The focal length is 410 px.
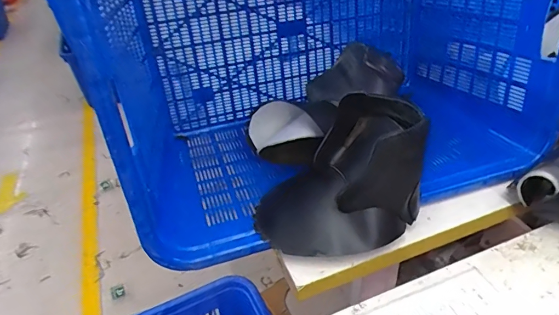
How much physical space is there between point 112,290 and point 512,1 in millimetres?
1442

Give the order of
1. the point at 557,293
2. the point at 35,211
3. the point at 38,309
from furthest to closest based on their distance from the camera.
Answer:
the point at 35,211 → the point at 38,309 → the point at 557,293

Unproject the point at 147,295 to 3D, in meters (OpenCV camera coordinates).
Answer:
(-0.463, 0.484, 1.430)

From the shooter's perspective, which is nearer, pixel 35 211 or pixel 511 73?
pixel 511 73

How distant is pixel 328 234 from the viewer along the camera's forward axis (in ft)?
2.09

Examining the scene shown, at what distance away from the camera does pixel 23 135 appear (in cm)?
227.7

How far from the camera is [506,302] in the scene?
56.3cm

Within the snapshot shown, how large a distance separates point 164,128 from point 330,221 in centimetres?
43.9

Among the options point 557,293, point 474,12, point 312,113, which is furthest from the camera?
point 474,12

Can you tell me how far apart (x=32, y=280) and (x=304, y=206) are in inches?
53.20

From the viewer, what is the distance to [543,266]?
60.6 centimetres

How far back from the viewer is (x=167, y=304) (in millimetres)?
984

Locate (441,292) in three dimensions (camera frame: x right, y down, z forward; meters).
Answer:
(0.229, 0.190, 0.574)

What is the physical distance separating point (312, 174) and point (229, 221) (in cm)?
16.1

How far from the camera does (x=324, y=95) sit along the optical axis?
73.7cm

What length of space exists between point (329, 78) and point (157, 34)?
0.37m

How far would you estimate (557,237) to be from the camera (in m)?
0.65

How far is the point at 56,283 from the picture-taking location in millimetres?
1519

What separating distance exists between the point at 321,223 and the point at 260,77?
1.391ft

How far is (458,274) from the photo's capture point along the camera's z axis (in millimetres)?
597

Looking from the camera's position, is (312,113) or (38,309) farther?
(38,309)

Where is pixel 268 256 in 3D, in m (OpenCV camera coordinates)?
(-0.042, 0.369, 1.530)

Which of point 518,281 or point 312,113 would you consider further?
point 312,113
